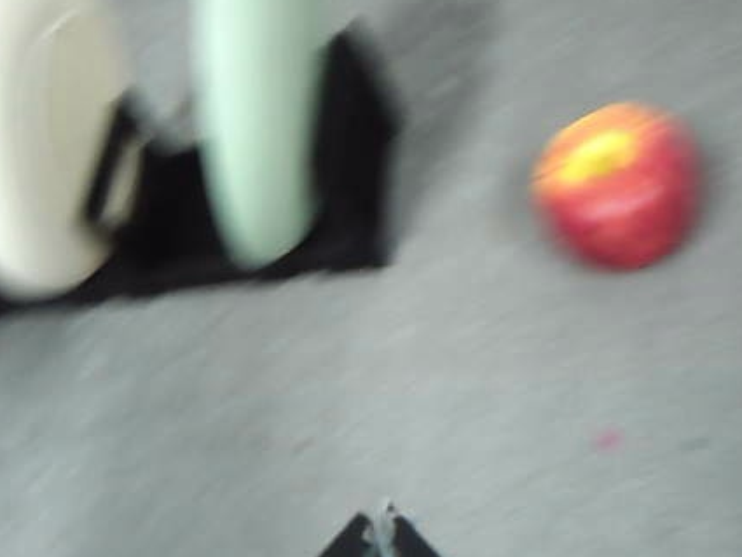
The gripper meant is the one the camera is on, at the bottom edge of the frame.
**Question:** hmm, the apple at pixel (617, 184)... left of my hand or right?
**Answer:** right

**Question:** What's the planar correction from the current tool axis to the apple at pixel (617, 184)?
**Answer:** 0.104 m right / 0.025 m up

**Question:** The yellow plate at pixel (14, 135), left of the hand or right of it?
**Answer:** left

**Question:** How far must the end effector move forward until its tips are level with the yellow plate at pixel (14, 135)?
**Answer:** about 0.293 m

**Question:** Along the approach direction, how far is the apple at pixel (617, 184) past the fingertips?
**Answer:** about 0.247 m

